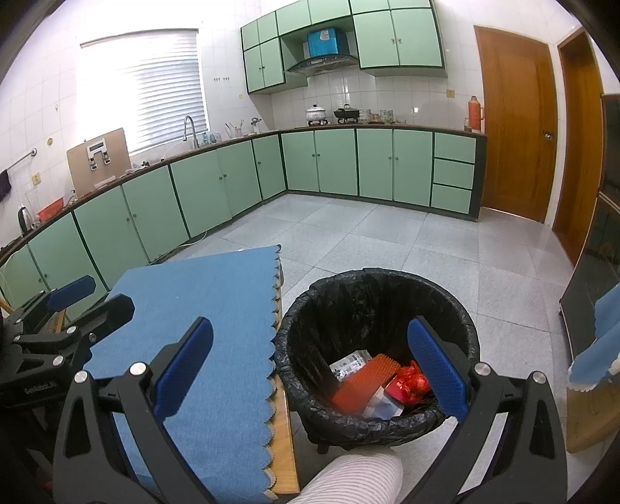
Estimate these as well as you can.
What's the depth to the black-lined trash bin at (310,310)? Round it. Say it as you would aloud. forty-six centimetres
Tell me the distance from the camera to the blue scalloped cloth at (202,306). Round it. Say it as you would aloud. forty-seven centimetres
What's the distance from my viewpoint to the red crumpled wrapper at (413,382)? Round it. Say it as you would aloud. forty centimetres
